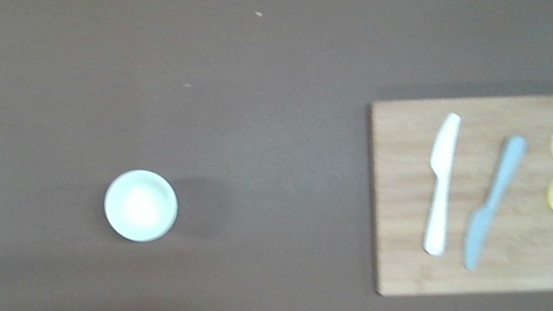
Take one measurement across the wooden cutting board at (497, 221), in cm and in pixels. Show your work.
Real size ≈ 23.8 cm
Opposite edges: (494, 98), (500, 291)
Size in the image = √((500 − 494)² + (291 − 98)²) = 193 px
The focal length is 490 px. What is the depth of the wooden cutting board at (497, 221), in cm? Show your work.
Distance = focal length × real size / size in the image = 490 × 23.8 / 193 = 60.4 cm
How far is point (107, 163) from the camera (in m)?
0.61
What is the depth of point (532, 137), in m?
0.59
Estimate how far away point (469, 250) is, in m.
0.59
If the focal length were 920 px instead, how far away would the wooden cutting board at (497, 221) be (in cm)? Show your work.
Distance = focal length × real size / size in the image = 920 × 23.8 / 193 = 113.5 cm
